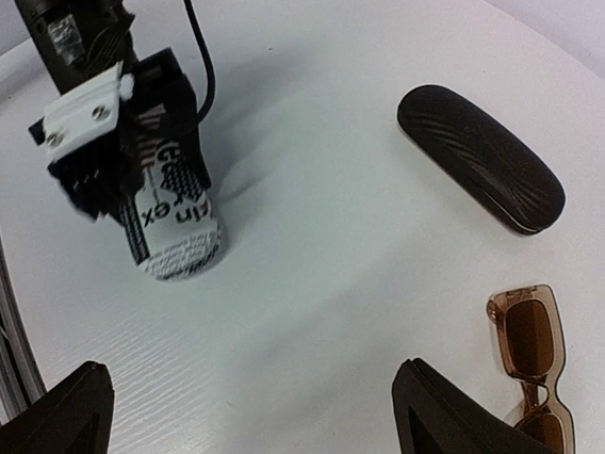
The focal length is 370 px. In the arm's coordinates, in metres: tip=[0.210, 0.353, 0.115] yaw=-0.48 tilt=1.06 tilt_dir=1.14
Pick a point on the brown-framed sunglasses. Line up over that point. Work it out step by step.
Brown-framed sunglasses: pixel (533, 353)
Going straight down, the gripper lands at: (273, 403)
Offset right in the picture ≈ 0.165 m
Offset up in the picture ≈ 0.004 m
Picture right, in the arm's axes = (cos(yaw), sin(yaw)) = (cos(-0.48), sin(-0.48)) = (0.887, -0.462)
Picture up, in the arm's axes = (-sin(yaw), cos(yaw)) = (0.462, 0.887)
Move = offset right × picture right + offset up × picture up = 0.165 × (0.887, -0.462) + 0.004 × (0.462, 0.887) = (0.148, -0.073) m
Target = tip + move = (0.210, 0.353) + (0.148, -0.073) = (0.358, 0.280) m
Length of the move = √(0.148² + (-0.073)²) = 0.165 m
Already lined up (within 0.02 m)? 0.165 ≥ 0.02, so no
